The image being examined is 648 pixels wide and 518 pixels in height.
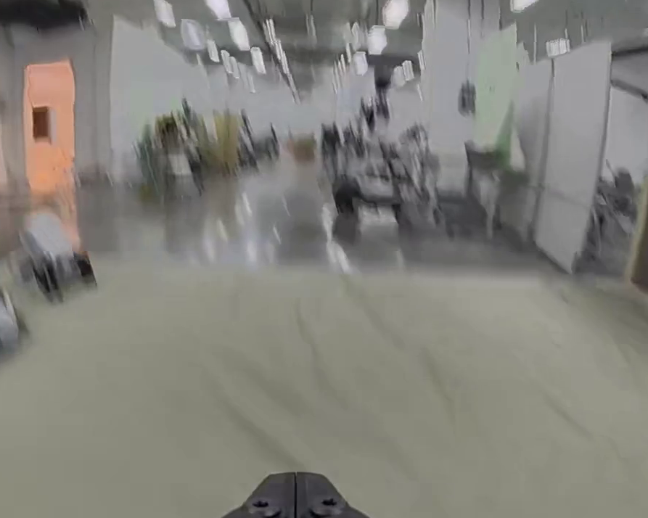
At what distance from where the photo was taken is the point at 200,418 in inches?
18.20

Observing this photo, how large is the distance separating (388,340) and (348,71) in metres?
6.924

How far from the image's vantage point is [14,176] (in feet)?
19.245

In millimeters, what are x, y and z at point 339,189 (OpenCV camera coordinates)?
(163, -726, 4272)

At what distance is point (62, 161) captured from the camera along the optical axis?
238.89 inches

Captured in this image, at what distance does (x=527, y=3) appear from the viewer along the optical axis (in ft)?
19.618

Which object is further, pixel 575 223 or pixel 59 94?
pixel 59 94

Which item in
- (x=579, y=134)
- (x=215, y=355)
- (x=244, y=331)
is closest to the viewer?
(x=215, y=355)

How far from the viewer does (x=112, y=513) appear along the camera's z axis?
0.302 meters

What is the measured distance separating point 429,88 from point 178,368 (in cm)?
595.7

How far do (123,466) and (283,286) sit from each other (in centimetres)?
60.4

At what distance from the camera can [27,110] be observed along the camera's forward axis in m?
5.710

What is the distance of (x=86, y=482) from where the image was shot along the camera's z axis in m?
0.331

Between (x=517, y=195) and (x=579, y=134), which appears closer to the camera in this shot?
(x=579, y=134)

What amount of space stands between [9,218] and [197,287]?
4835 millimetres

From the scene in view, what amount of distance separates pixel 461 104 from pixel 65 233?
5.833 meters

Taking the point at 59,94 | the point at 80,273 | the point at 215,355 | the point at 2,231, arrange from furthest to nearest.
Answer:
1. the point at 59,94
2. the point at 2,231
3. the point at 80,273
4. the point at 215,355

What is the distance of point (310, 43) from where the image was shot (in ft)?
21.815

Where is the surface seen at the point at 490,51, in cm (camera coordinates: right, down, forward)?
(181.7, -227.9, 393.1)

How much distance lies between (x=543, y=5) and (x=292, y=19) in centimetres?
456.4

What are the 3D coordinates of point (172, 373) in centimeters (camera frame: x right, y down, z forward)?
(-21.9, 16.4, 55.2)

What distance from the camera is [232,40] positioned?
651.0 centimetres

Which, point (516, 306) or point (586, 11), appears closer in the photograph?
point (516, 306)
